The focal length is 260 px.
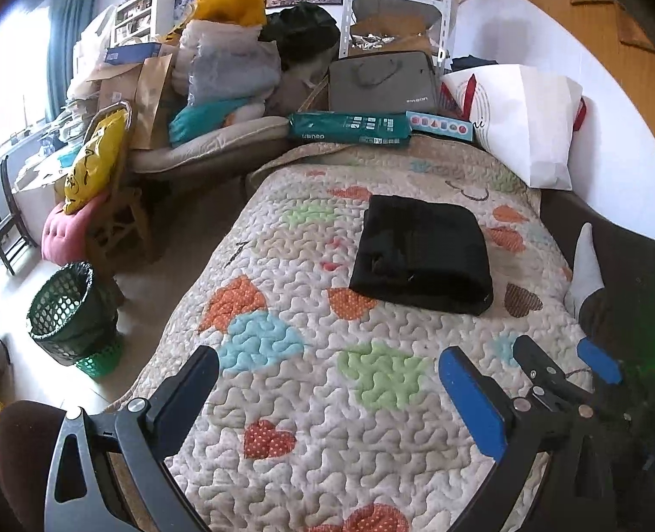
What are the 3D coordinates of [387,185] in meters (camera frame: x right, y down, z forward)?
(0.134, -0.181, 0.560)

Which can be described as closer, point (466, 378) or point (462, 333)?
point (466, 378)

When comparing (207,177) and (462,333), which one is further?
(207,177)

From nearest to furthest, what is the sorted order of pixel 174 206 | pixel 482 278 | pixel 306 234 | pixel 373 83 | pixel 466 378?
pixel 466 378
pixel 482 278
pixel 306 234
pixel 373 83
pixel 174 206

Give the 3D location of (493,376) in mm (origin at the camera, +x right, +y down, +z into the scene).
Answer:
(191, 126, 239)

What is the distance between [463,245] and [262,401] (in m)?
0.310

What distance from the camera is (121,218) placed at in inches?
28.88

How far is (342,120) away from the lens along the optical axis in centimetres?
65.4

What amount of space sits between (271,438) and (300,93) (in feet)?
3.403

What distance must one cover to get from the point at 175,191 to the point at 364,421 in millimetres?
1514

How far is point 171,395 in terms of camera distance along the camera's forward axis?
2.77 inches

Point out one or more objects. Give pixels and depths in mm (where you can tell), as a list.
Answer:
- heart-patterned quilt (314,394): 230 mm
- green bin (74,317)
- black pants (421,255): 324 mm

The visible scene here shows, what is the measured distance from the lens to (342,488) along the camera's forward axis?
163 mm

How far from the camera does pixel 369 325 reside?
298 millimetres

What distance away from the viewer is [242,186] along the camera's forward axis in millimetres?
816

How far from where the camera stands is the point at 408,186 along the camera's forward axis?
0.557 metres

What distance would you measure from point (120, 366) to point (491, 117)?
125.8 cm

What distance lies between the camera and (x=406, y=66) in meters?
0.690
